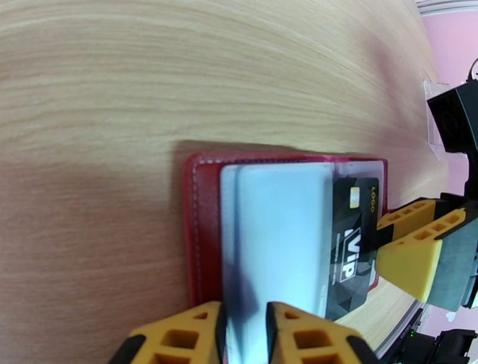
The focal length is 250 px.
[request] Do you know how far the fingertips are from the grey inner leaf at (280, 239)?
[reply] 0.032 meters
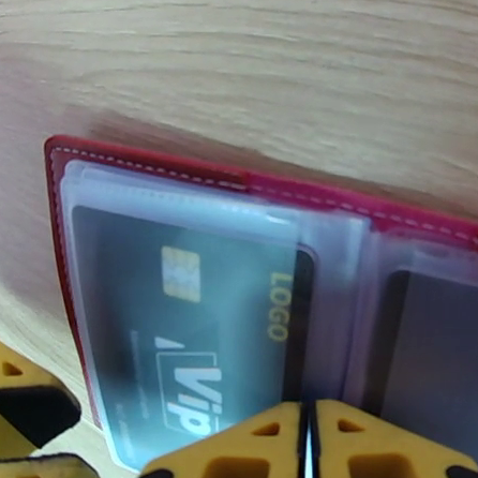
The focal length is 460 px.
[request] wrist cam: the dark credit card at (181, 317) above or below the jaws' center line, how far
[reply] up 0.020 meters
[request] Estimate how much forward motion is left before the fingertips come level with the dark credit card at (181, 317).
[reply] 0.011 meters
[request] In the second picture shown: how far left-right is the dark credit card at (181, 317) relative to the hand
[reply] left 0.028 meters
